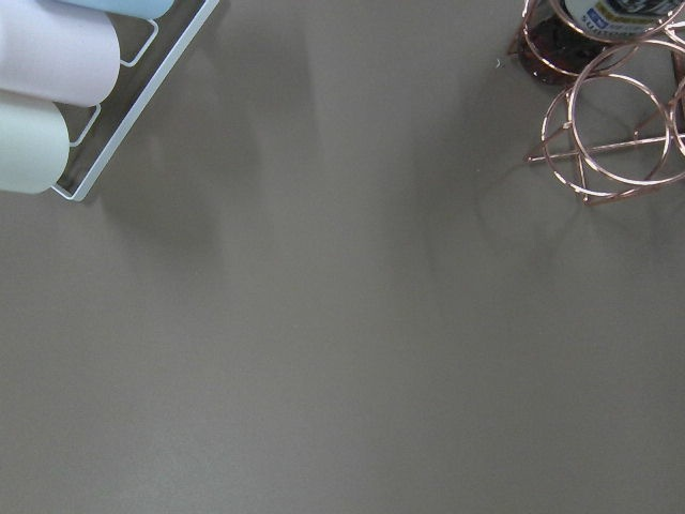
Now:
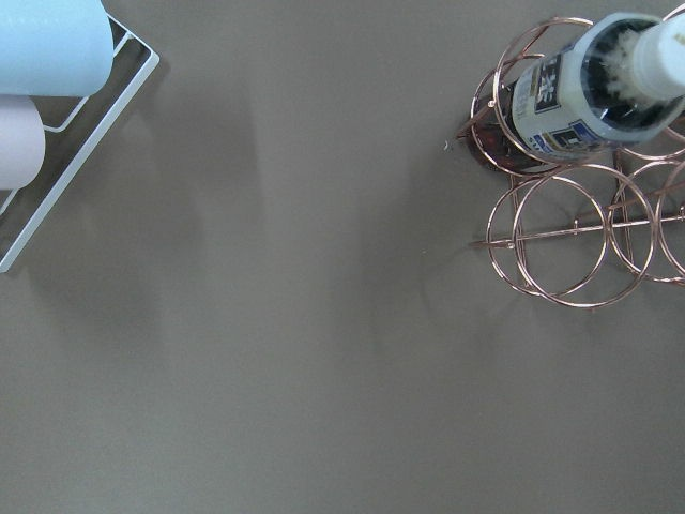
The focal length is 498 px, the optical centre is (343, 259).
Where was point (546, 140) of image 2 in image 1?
[600, 11]
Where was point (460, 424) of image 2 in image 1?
[518, 344]
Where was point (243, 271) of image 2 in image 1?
[300, 194]
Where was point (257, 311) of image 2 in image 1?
[313, 232]
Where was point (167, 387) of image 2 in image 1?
[228, 307]
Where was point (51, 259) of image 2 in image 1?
[123, 188]
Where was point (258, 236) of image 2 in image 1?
[314, 159]
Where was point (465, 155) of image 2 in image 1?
[517, 72]
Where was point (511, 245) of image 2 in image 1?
[568, 158]
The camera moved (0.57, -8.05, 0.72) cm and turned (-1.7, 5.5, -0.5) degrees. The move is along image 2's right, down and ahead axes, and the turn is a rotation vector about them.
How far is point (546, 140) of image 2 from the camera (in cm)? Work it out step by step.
Match in image 1: (600, 11)
Lens distortion: small
With the camera's turn undone = (600, 11) rotated by (1.7, -5.5, 0.5) degrees = (548, 6)
Shift in y = 6 - 140 = -134 px
Pixels from centre = 6 - 259 = -253 px
Depth = (focal length * move down - pixels from centre * move ahead) / shift = (498 * (-8.05) - (-253) * 0.72) / (-134) = (-4008.9 - (-182.16)) / (-134) = -3826.74 / (-134) = 28.6 cm
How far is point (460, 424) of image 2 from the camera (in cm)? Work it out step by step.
Match in image 1: (518, 344)
Lens distortion: small
With the camera's turn undone = (518, 344) rotated by (1.7, -5.5, 0.5) degrees = (465, 328)
Shift in y = 328 - 424 = -96 px
Pixels from centre = 328 - 259 = 69 px
Depth = (focal length * move down - pixels from centre * move ahead) / shift = (498 * (-8.05) - 69 * 0.72) / (-96) = (-4008.9 - 49.68) / (-96) = -4058.58 / (-96) = 42.3 cm
